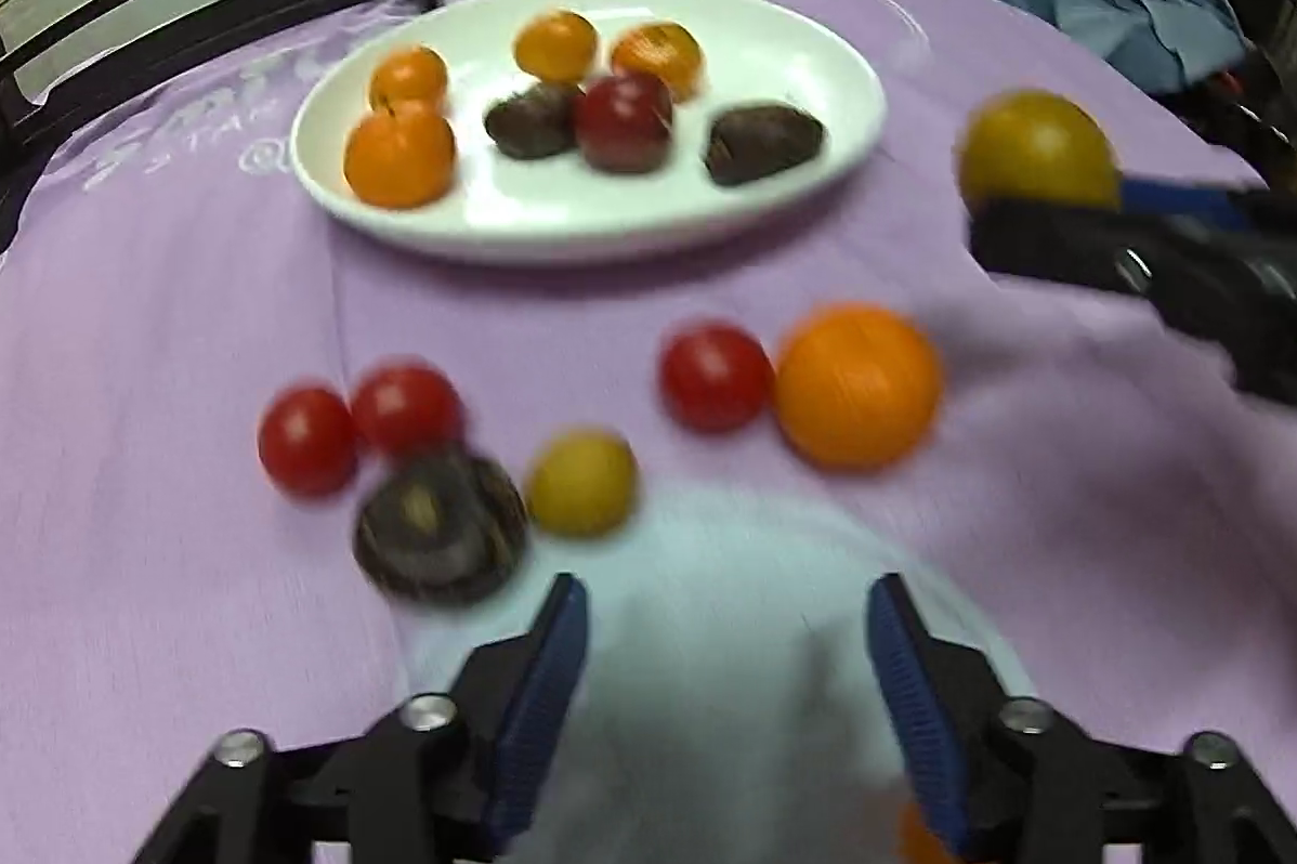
measured depth of the big orange: 15.2 cm
measured depth of the dark fruit at pixel column 440, row 528: 13.9 cm
measured depth of the plate: 22.8 cm
measured depth of the small yellow fruit at pixel column 581, row 483: 14.8 cm
